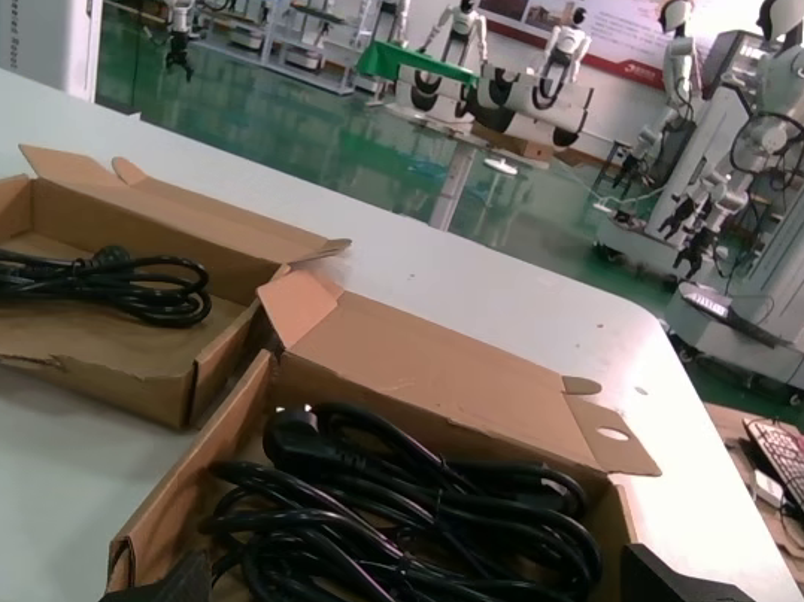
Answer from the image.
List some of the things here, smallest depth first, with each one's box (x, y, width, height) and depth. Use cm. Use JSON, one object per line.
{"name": "open cardboard box", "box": [471, 122, 88, 40], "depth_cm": 165.5}
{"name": "humanoid robot", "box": [534, 7, 57, 102], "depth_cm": 415.3}
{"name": "green cloth", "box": [357, 42, 122, 46], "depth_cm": 421.0}

